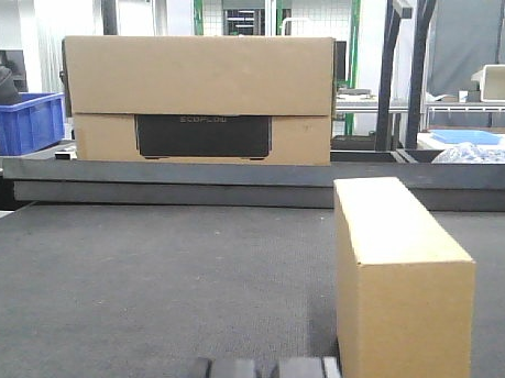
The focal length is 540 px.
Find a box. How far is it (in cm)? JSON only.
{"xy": [176, 99], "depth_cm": 94.4}
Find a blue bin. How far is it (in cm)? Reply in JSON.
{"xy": [10, 125], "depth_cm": 143.5}
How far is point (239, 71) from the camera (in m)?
0.927
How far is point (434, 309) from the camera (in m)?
0.253
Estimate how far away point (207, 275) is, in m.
0.654
